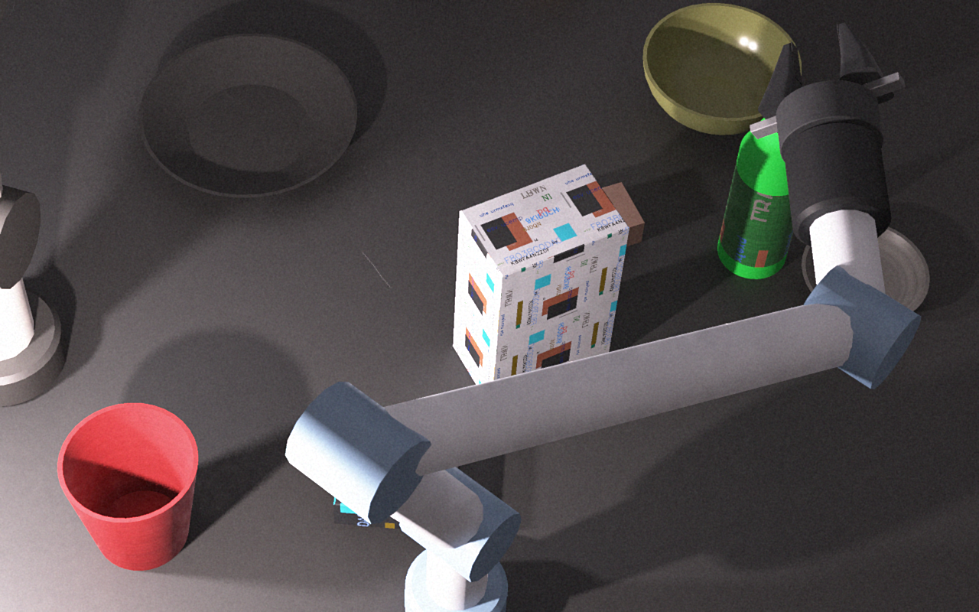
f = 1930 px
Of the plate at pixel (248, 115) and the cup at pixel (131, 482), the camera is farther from the plate.
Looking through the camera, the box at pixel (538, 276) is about 1.30 m away.
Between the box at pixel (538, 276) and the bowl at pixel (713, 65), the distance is 0.39 m.
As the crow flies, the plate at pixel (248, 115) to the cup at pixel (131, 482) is 0.35 m.
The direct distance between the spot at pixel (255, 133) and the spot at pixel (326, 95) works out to 0.07 m.
